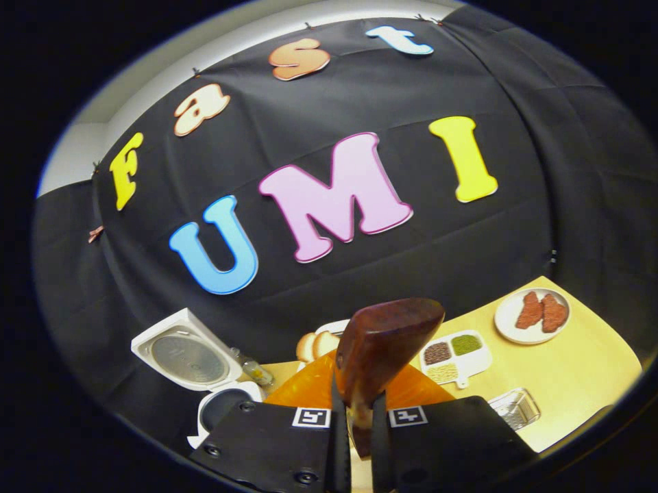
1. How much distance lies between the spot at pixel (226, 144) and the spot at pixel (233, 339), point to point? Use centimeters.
Roughly 75.2cm in a straight line.
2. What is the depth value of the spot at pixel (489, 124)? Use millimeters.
About 469mm.
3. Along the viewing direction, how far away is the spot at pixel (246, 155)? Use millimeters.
558mm.
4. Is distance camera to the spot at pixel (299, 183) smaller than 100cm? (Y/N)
Y.
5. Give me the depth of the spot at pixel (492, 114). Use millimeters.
It's about 454mm away.
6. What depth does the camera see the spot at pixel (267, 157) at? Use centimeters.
That's 55.7cm.
